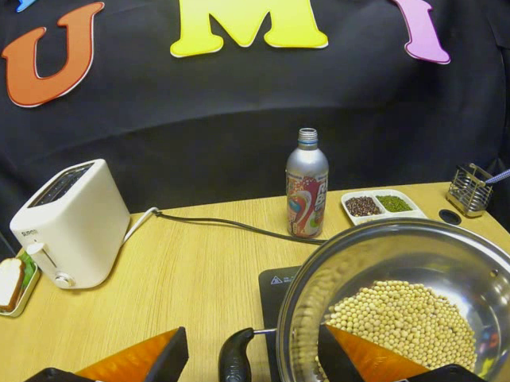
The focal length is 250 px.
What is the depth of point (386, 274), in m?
0.234
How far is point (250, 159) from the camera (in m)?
0.559
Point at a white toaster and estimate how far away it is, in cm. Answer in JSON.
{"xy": [72, 224], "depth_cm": 27.9}
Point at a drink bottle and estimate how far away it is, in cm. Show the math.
Pixel: (307, 184)
Endpoints: (286, 183), (327, 183)
Span in the image = 327 - 286 = 41 px
Actual span ~ 5.6 cm
Distance = focal length * actual span / span in the image = 250 * 5.6 / 41 = 34.1 cm
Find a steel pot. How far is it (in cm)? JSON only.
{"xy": [411, 324], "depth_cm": 19.0}
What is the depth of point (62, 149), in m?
0.452
